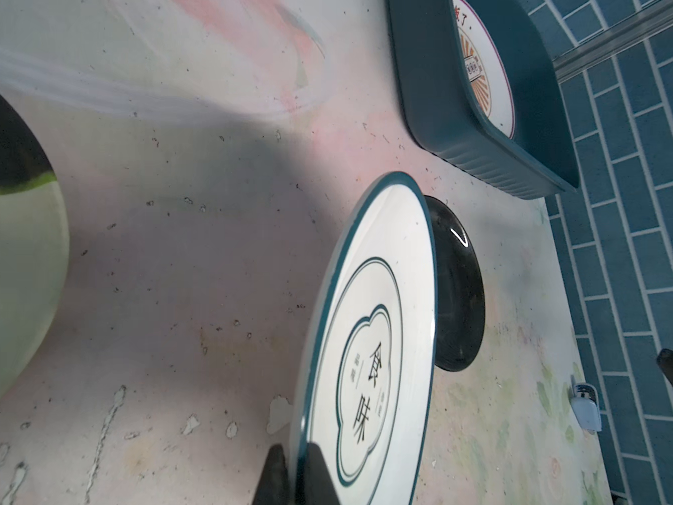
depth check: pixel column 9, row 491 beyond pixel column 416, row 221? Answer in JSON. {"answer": false}
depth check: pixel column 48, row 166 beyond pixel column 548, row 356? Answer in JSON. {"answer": false}
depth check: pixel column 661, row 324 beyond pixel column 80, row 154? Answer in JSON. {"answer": true}
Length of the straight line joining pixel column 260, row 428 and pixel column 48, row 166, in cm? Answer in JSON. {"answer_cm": 15.6}
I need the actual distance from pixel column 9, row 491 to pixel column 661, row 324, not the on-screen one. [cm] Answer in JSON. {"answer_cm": 83.3}
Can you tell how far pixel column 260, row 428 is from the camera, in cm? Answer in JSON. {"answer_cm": 18.2}
